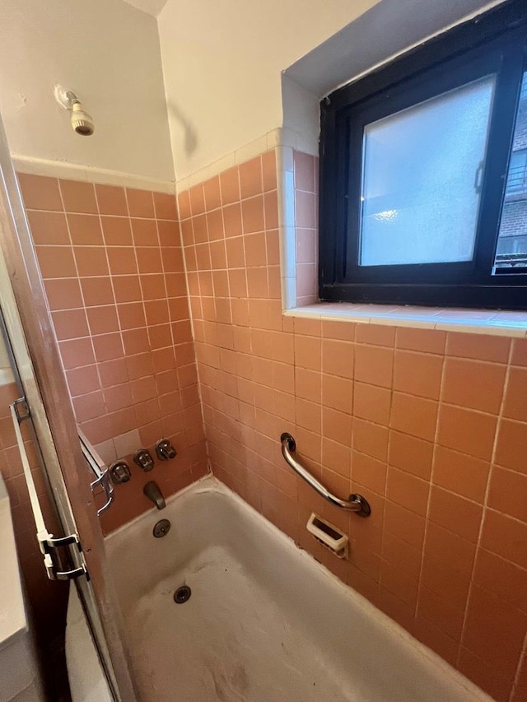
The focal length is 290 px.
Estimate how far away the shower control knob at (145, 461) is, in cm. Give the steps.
Endpoints: (137, 451), (151, 470)
Physical size ≈ 10.2 cm
Apparent size = √((151 - 137)² + (470 - 451)²) = 24 px
Distance from the camera = focal length · physical size / apparent size = 290 · 10.2 / 24 = 123.2 cm
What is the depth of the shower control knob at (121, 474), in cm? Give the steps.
Endpoints: (120, 460), (120, 484)
Physical size ≈ 9.9 cm
Apparent size = 484 - 460 = 24 px
Distance from the camera = focal length · physical size / apparent size = 290 · 9.9 / 24 = 119.6 cm
